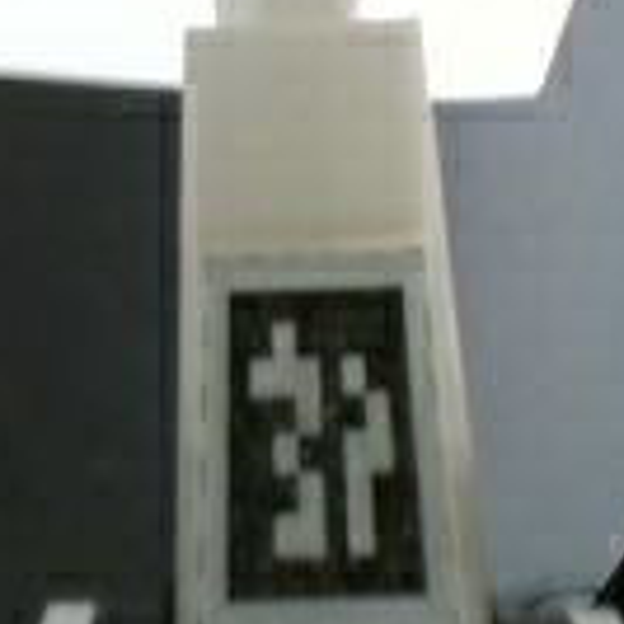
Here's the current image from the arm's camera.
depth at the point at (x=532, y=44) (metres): 0.180
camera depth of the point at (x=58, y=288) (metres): 0.254
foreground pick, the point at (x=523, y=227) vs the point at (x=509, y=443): point at (x=523, y=227)
